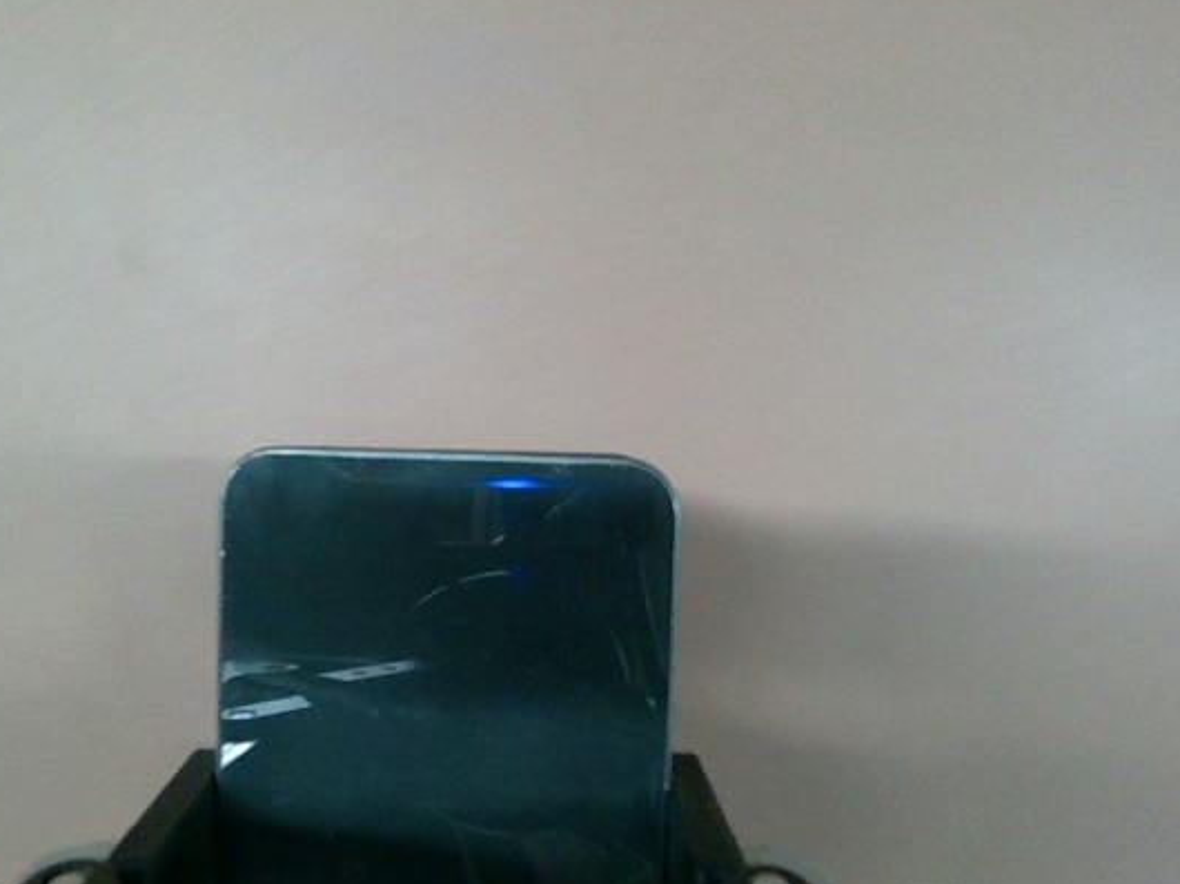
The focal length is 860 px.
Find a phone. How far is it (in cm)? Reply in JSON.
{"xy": [446, 753], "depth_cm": 13.6}
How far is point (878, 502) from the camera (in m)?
0.202
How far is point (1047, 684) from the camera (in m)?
0.204
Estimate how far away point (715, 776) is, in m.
0.205
